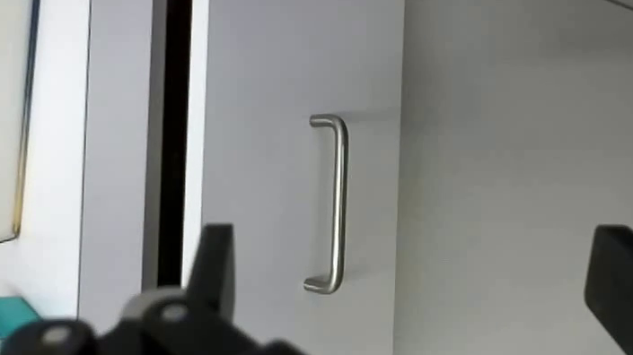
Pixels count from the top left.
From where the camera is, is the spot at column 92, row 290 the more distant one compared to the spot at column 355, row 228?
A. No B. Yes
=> A
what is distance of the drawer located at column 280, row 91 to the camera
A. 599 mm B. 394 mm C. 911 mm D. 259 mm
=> B
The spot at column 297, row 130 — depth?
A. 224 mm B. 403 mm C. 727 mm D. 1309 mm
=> B
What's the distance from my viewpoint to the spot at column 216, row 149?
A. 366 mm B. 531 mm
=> A
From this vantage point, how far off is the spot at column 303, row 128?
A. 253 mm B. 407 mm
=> B
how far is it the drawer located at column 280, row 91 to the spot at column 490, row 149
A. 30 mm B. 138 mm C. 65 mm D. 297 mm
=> D
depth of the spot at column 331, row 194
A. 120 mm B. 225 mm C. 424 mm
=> C
